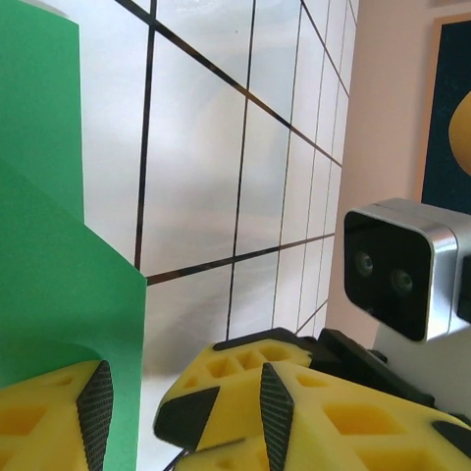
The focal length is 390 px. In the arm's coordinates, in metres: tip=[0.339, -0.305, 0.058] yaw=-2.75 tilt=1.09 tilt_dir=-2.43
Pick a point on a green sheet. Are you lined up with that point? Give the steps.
Green sheet: at (20, 293)
Spot straight below the gripper: (45, 337)
Error right in the picture ≈ -0.024 m
Error up in the picture ≈ 0.024 m
Picture right, in the arm's axes = (cos(yaw), sin(yaw)) = (cos(-2.75), sin(-2.75)) = (-0.924, -0.382)
Picture up, in the arm's axes = (-sin(yaw), cos(yaw)) = (0.382, -0.924)
Move = error right × picture right + error up × picture up = -0.024 × (-0.924, -0.382) + 0.024 × (0.382, -0.924) = (0.031, -0.013) m
Goal = tip + move = (0.339, -0.305) + (0.031, -0.013) = (0.370, -0.318) m
Length of the move = √(0.031² + (-0.013)²) = 0.034 m
Lined up (within 0.02 m)? 0.034 ≥ 0.02, so no
